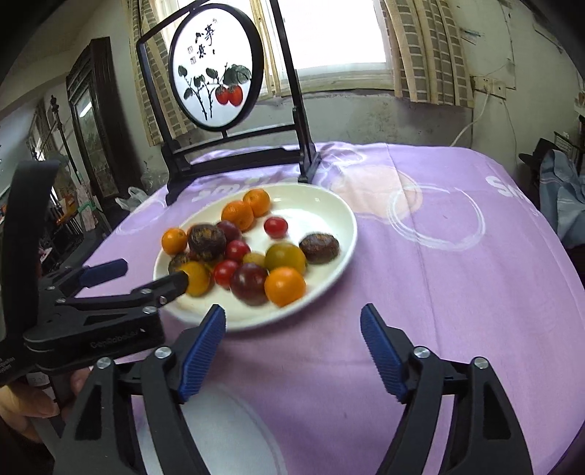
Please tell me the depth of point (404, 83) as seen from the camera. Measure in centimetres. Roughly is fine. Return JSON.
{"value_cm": 60}

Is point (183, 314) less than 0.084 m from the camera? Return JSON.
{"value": false}

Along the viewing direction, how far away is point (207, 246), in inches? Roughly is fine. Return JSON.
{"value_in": 9}

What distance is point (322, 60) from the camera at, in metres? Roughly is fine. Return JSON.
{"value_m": 0.74}

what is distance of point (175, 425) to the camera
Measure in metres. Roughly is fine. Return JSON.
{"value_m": 0.04}

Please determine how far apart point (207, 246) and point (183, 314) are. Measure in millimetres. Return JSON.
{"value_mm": 80}

